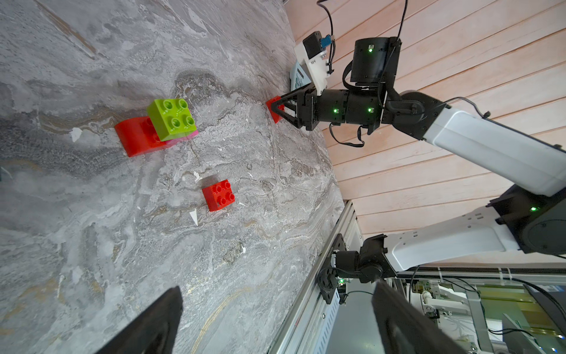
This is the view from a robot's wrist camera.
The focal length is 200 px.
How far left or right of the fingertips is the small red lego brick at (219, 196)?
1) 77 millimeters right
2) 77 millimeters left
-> 2
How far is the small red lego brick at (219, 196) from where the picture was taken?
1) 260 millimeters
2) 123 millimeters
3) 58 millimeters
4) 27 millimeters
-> 1
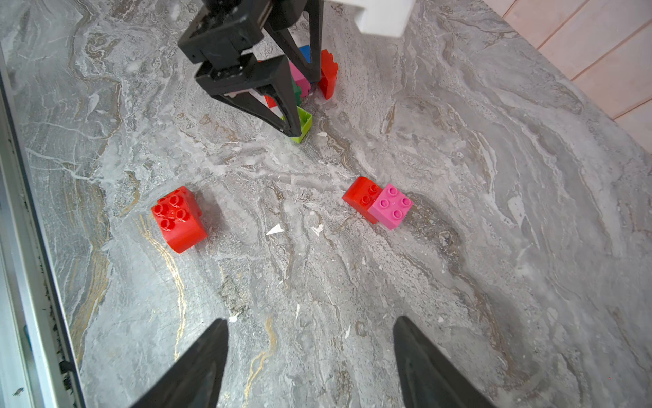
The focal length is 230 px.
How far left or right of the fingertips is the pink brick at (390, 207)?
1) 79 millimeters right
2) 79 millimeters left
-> 1
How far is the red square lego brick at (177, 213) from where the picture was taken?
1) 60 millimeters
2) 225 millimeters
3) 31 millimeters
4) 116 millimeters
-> 2
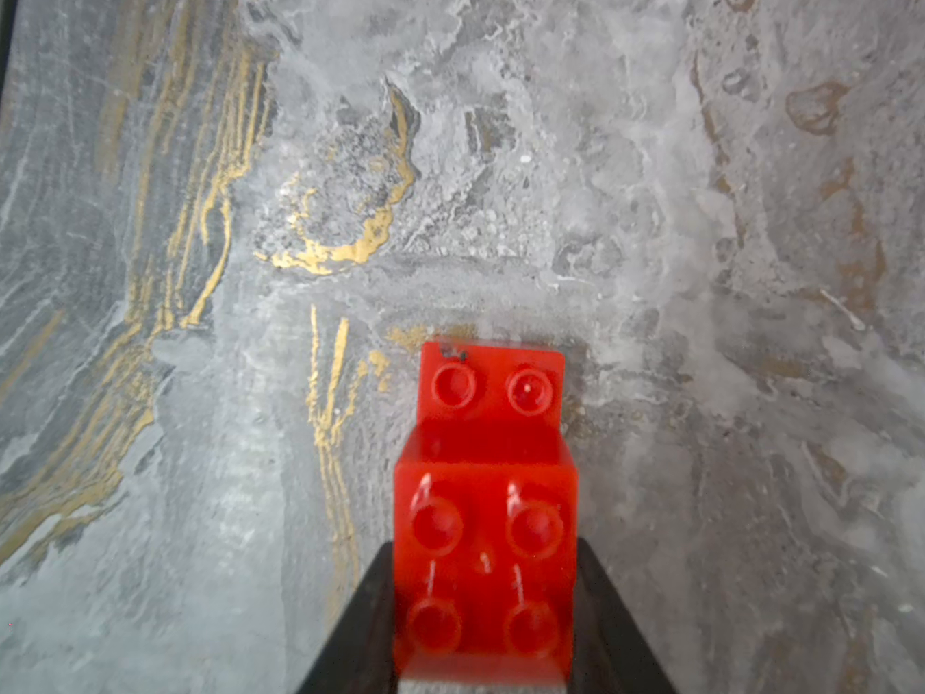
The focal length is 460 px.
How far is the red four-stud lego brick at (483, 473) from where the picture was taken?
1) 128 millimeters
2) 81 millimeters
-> 2
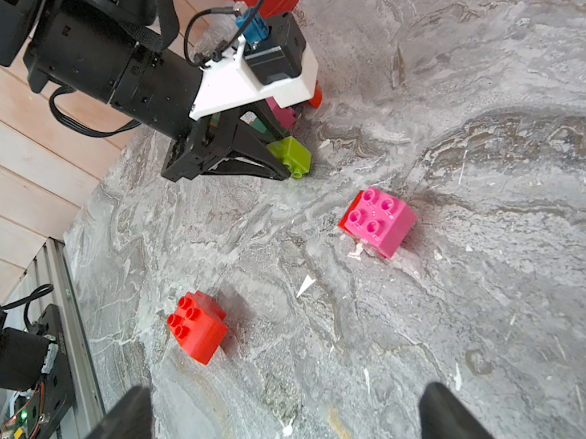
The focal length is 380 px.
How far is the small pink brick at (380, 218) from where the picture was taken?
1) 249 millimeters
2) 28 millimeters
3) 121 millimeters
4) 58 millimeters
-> 1
